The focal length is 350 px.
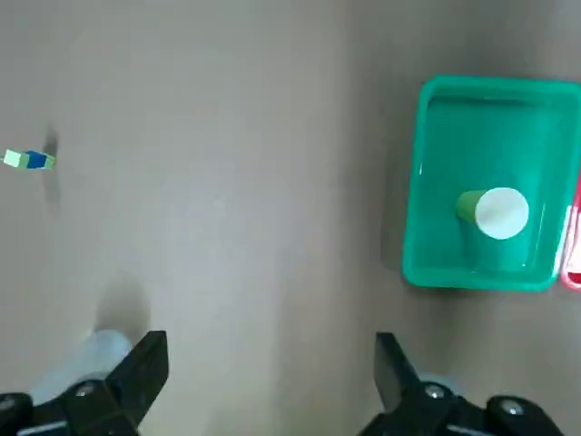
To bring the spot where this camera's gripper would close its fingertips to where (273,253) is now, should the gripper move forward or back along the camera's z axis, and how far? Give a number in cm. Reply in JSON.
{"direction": "forward", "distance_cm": 44.3}

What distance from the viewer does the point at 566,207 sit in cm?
55.3

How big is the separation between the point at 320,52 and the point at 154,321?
0.529m

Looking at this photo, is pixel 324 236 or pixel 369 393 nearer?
pixel 324 236

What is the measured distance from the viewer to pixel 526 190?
580 millimetres

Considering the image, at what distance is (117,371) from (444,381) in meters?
0.665

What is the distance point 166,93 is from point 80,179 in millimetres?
204

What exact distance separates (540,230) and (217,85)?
0.585 m

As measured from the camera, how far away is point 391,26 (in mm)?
540

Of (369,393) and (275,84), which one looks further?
(369,393)

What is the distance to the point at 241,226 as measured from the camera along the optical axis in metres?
0.591

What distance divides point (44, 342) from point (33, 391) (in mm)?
191

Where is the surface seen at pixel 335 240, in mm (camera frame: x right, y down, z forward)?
(73, 29, 595)

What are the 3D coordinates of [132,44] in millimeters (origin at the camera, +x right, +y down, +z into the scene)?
(-248, -280, 545)

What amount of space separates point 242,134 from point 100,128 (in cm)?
23.1

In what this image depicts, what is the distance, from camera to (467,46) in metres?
0.544

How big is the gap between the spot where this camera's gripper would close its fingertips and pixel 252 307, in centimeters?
47.2

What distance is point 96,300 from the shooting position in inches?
24.11

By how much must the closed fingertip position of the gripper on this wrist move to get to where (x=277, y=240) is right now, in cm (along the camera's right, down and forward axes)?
(-1.7, -2.2, 43.9)

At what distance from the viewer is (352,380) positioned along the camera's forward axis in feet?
2.083

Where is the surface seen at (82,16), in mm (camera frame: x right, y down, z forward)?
(-324, -318, 539)

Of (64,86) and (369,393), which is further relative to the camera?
(369,393)

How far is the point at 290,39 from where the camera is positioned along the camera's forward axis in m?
0.544

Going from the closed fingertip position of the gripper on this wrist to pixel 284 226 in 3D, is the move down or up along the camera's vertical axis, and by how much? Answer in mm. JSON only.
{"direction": "up", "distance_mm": 45}

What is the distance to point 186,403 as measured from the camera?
64.3 centimetres
